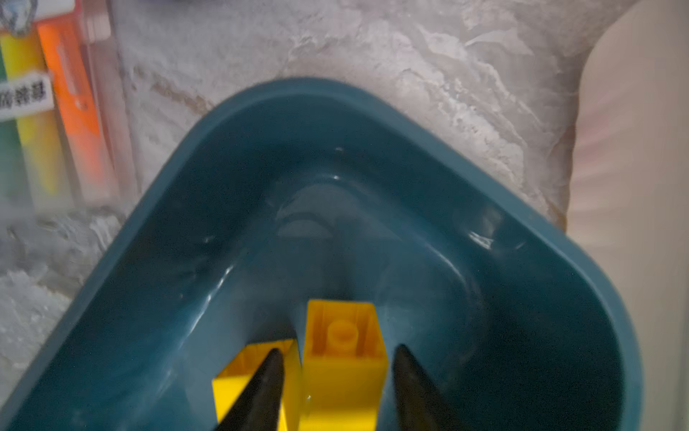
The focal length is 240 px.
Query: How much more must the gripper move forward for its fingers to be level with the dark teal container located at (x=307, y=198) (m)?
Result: 0.066 m
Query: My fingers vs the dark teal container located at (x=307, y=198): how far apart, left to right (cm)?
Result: 1.5 cm to the left
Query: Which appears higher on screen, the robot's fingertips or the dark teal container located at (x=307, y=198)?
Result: The dark teal container located at (x=307, y=198)
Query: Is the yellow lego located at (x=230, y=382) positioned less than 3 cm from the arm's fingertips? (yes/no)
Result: No
